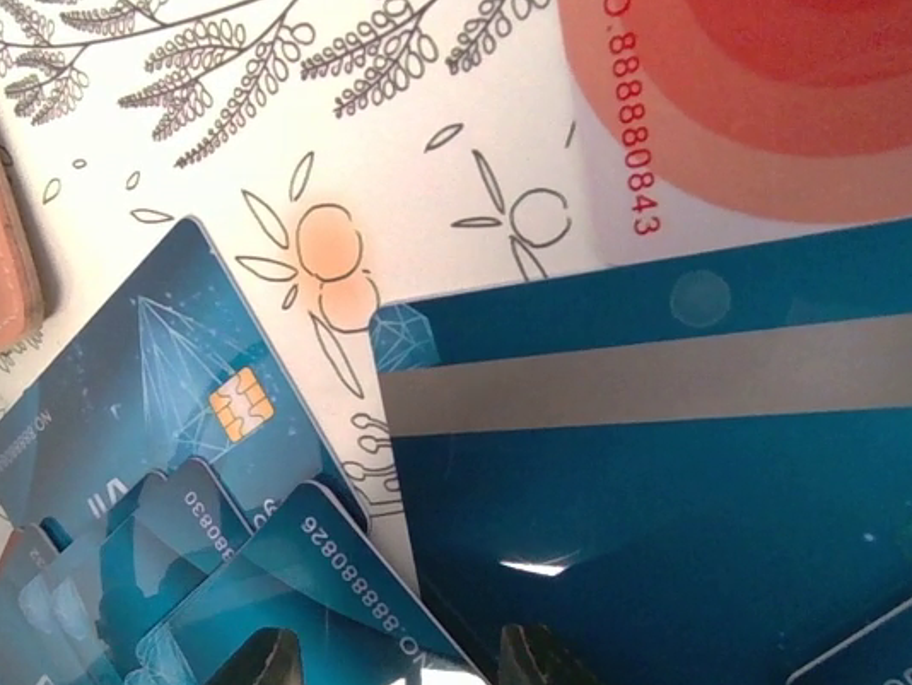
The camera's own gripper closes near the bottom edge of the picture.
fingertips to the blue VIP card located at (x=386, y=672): 0.009 m
